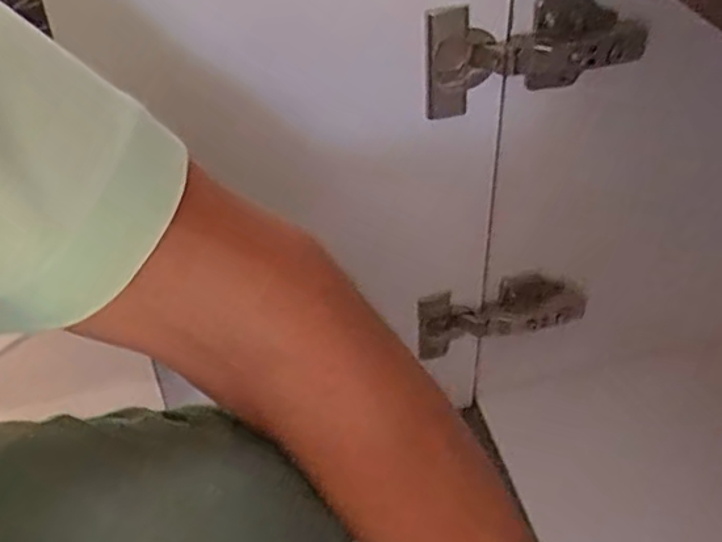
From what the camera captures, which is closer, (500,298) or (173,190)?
(173,190)

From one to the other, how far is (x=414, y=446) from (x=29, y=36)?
6.90 inches

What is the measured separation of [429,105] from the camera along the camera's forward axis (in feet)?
1.44

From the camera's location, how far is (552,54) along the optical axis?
0.43 metres

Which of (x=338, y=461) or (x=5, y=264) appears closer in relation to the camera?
(x=5, y=264)

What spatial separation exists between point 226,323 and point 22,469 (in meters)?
0.09

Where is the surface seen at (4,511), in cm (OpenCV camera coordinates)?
(-11.6, 7.8, 25.0)

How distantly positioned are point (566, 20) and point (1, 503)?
35.5 centimetres

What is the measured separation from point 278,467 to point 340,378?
0.04 metres

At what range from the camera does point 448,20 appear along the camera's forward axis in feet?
1.37

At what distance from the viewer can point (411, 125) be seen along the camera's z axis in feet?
1.53

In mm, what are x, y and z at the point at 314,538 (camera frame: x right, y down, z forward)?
(-16, 90, 259)

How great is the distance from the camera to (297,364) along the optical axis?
250 millimetres

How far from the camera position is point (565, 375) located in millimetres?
616

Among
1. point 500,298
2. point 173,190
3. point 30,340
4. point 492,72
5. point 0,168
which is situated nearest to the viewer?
point 0,168

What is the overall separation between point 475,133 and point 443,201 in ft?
0.24

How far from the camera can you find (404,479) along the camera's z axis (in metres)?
0.26

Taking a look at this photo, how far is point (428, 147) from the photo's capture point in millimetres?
475

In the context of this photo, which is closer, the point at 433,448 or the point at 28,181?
the point at 28,181

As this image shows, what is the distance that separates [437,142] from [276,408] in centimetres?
25.5

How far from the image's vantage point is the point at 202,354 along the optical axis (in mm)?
253

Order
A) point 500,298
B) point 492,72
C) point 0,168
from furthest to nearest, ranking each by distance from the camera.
point 500,298
point 492,72
point 0,168

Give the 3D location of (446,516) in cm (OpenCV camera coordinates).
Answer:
(2.9, 8.3, 26.1)
